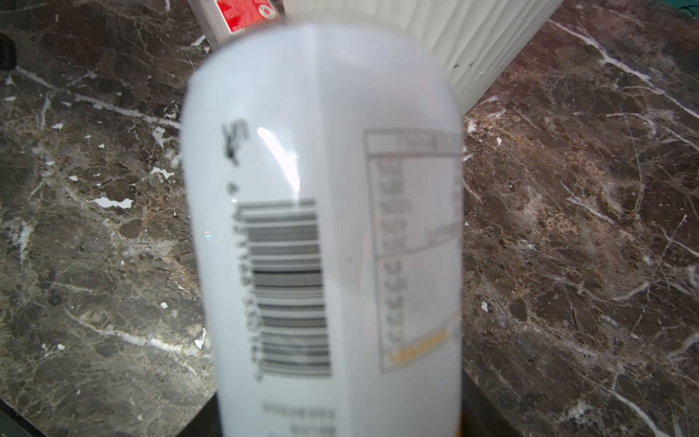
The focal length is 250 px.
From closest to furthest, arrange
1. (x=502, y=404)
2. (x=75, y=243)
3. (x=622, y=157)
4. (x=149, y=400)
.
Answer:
1. (x=502, y=404)
2. (x=149, y=400)
3. (x=75, y=243)
4. (x=622, y=157)

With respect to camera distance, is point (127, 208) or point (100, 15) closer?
point (127, 208)

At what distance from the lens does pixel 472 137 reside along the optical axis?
0.252 m

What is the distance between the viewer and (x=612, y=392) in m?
0.196

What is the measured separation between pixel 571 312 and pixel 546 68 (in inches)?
10.01

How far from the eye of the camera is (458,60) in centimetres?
16.1

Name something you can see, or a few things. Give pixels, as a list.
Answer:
- white-labelled bottle [321, 226]

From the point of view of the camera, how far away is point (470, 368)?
8.3 centimetres

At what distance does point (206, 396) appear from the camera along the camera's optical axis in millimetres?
77

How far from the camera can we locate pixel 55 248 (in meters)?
0.196

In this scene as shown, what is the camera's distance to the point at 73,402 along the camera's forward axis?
171 mm

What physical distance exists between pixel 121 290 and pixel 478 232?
0.303m

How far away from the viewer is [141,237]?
20.3 centimetres

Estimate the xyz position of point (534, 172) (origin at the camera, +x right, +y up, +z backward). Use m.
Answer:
(0.189, 0.051, -0.246)

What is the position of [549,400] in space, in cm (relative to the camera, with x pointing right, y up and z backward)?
(15.9, -12.8, -19.2)

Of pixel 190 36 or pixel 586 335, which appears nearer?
pixel 586 335

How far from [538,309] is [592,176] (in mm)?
149

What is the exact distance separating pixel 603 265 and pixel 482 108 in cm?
18.0
